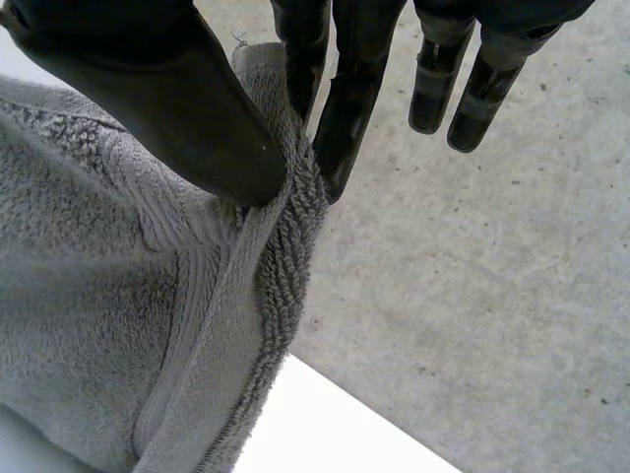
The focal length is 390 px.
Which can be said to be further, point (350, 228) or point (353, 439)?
point (350, 228)

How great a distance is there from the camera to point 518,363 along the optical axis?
59.0cm

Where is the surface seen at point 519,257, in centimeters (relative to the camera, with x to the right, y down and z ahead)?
(32.2, 3.8, 59.8)

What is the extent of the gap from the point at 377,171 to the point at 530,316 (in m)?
0.336

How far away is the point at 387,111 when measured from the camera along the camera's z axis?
27.09 inches

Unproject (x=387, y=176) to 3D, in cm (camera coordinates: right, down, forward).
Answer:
(13.3, -9.9, 68.2)

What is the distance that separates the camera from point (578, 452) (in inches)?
21.86

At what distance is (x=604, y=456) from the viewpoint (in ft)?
1.783

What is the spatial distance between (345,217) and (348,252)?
0.212ft

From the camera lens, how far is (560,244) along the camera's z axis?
1.895 feet

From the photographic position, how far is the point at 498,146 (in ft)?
2.025

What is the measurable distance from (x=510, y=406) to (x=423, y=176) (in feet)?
1.266

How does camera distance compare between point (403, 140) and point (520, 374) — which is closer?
point (520, 374)

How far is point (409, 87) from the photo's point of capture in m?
0.675

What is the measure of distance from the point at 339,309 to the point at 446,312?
0.605ft

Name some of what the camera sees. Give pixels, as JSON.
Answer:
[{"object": "towel", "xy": [108, 296]}]

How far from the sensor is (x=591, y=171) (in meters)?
0.568
